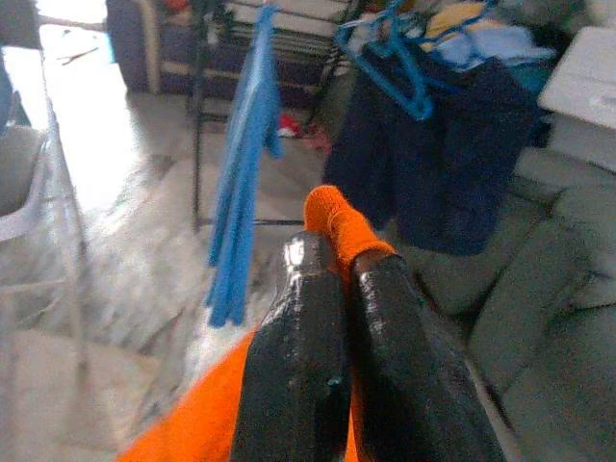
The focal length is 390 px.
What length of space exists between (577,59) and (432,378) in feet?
3.518

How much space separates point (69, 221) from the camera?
0.970 meters

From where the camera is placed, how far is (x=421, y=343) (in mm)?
60

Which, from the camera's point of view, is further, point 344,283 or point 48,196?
point 48,196

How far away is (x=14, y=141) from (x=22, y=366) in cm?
45.4

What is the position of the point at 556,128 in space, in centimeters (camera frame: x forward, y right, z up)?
(92.5, 59.3, 25.0)

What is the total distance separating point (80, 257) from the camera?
3.293 feet

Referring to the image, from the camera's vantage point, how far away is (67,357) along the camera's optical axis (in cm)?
82.7

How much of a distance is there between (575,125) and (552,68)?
0.167m

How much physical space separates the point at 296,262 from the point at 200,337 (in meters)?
0.913

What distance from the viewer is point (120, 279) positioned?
98.4 centimetres

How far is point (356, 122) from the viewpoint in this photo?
85.3 centimetres

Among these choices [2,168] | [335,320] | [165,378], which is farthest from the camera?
[165,378]

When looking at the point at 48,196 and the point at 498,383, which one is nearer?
the point at 48,196

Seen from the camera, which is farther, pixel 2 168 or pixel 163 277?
pixel 163 277

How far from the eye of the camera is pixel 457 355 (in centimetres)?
6.3

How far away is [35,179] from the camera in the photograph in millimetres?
678

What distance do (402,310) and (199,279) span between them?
1.028 metres

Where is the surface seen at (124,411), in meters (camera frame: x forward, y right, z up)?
(0.780, -0.373, -0.360)

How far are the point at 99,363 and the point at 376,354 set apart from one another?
3.075 ft

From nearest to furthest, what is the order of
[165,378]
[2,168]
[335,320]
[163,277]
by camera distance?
[335,320] < [2,168] < [165,378] < [163,277]

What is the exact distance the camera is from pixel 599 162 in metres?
0.876

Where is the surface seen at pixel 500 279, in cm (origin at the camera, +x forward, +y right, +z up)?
(90.7, 44.7, -11.0)
